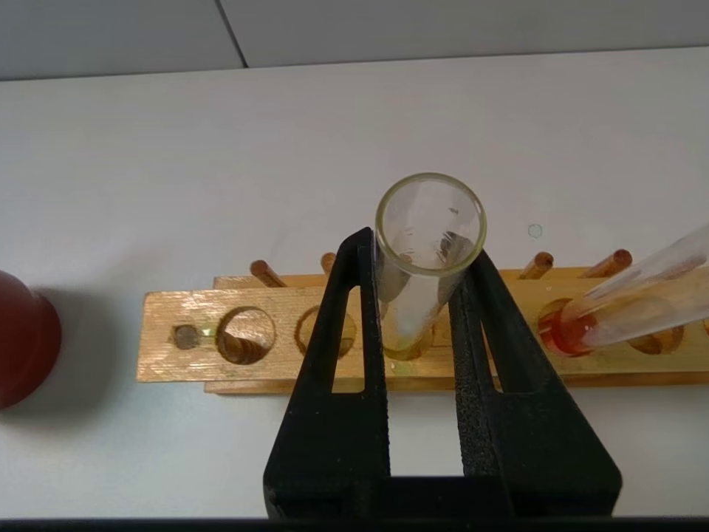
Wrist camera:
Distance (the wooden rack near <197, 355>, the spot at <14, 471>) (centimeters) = 17
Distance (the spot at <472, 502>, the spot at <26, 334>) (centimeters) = 26
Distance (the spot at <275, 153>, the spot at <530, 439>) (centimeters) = 27
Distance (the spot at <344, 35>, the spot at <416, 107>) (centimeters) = 7
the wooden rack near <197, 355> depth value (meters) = 0.18
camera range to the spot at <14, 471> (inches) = 10
